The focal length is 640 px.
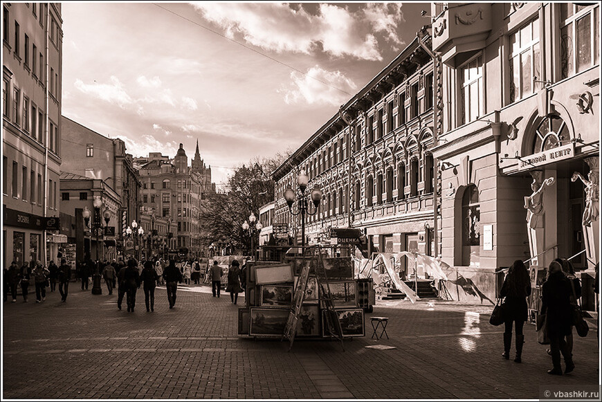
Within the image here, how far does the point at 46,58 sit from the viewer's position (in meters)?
35.8

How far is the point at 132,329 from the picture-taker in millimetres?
15602

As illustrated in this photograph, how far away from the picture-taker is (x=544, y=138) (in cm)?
1956

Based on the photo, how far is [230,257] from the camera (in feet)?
142

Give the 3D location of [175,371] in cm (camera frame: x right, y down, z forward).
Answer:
(-193, 261, 981)

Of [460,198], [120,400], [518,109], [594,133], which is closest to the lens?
[120,400]

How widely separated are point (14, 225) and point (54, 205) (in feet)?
39.1

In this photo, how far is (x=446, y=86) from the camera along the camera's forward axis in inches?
1054

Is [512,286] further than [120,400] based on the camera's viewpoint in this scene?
Yes

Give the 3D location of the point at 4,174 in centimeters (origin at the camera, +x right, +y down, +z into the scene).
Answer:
(-1250, -111, 2697)

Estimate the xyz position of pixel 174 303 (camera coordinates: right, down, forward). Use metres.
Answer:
(-4.58, 3.71, 23.19)

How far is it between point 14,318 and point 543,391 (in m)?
15.5

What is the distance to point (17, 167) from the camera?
3005cm

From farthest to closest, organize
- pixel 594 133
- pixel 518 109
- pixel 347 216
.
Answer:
pixel 347 216 → pixel 518 109 → pixel 594 133

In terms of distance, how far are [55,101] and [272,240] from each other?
17.6 metres

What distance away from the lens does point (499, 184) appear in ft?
73.1

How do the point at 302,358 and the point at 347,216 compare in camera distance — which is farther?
the point at 347,216

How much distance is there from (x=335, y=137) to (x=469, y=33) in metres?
26.9

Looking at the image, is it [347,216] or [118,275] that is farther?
[347,216]

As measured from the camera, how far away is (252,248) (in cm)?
1750

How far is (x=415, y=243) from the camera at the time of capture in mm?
33000

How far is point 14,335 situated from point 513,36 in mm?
17776

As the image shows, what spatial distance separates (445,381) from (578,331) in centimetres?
235
